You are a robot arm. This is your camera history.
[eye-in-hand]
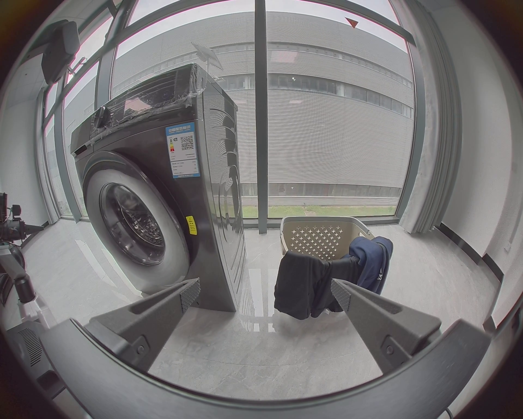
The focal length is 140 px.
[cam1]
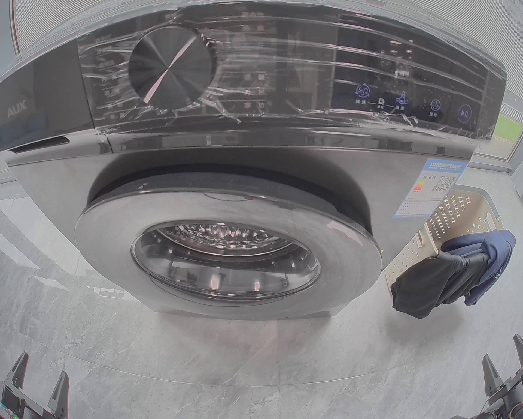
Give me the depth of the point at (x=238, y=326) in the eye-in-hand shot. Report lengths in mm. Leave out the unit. 491
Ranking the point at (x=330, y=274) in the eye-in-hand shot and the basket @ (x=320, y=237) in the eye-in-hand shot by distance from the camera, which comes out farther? basket @ (x=320, y=237) in the eye-in-hand shot
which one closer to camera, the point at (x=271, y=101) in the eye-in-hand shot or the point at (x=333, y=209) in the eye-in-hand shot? point at (x=271, y=101) in the eye-in-hand shot
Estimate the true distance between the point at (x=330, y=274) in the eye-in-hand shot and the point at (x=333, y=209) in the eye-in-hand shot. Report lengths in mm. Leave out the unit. 918
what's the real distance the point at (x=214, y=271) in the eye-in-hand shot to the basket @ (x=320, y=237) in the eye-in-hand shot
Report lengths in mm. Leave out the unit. 510
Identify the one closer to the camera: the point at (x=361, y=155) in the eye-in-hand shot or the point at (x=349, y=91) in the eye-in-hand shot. point at (x=349, y=91) in the eye-in-hand shot
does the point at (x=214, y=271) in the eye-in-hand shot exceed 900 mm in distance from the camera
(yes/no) No
